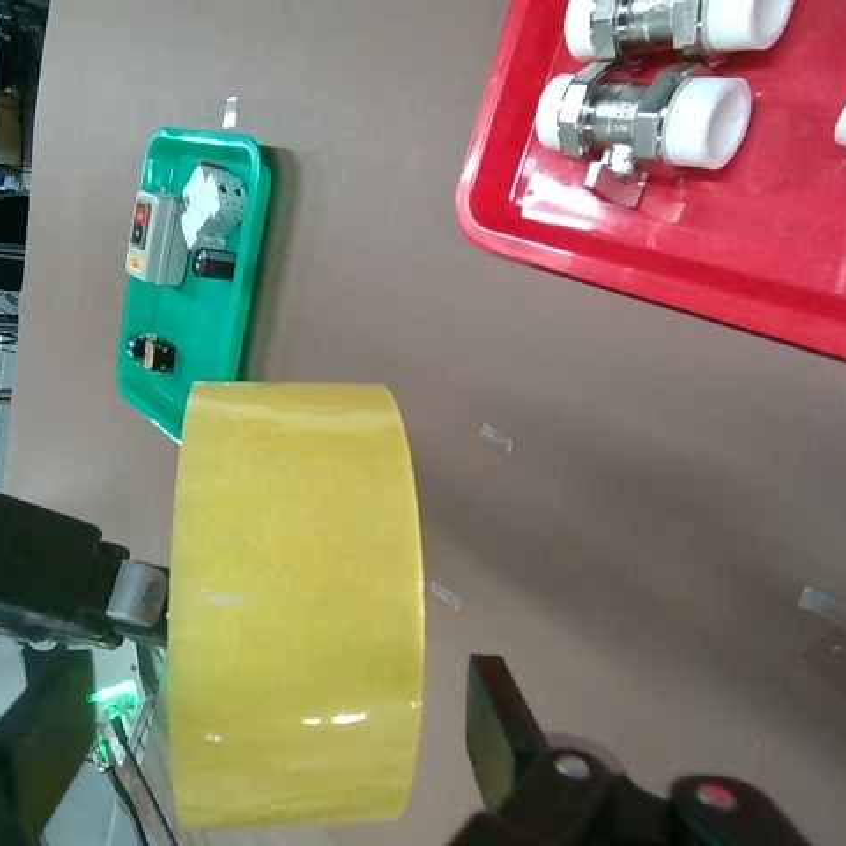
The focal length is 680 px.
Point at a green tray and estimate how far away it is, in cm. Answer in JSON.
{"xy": [200, 316], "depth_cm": 76.9}
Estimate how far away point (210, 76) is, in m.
0.752
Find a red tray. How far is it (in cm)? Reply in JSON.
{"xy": [772, 245], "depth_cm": 33.2}
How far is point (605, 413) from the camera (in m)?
0.406
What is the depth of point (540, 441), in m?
0.441
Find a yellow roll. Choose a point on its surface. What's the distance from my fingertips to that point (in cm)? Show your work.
Where the fingertips would meet: at (287, 674), depth: about 16.4 cm
Yellow roll: at (298, 624), depth: about 14.3 cm
Forward = object depth - fingertip depth = 14.3 - 16.4 = -2.1 cm
Right of the fingertips: about 0.4 cm
Down from the fingertips: about -1.8 cm
Total distance = sqrt(forward^2 + right^2 + down^2) = sqrt((-2.1)^2 + 0.4^2 + (-1.8)^2) = 2.8 cm
